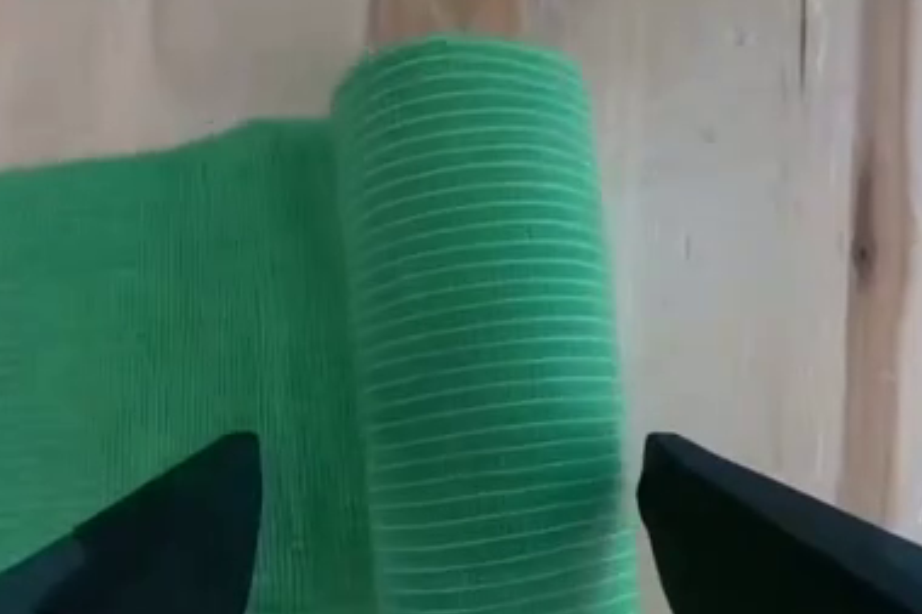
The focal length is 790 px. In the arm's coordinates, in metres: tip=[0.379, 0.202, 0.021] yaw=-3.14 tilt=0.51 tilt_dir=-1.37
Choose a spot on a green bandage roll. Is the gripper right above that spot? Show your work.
Green bandage roll: pixel (488, 353)
Where the gripper would land: (458, 463)
Offset right in the image ~ 0.005 m
Offset up in the image ~ 0.015 m
Image right, in the arm's axes = (cos(yaw), sin(yaw)) = (cos(-3.14), sin(-3.14)) = (-1.000, -0.002)
Image up, in the arm's axes = (-sin(yaw), cos(yaw)) = (0.002, -1.000)
Move = offset right * image right + offset up * image up = 0.005 * (-1.000, -0.002) + 0.015 * (0.002, -1.000) = (-0.005, -0.015) m
Target = tip + move = (0.379, 0.202) + (-0.005, -0.015) = (0.374, 0.187) m
Length of the move = sqrt((-0.005)**2 + (-0.015)**2) = 0.016 m
Lined up (within 0.02 m)? 0.016 < 0.02, so yes
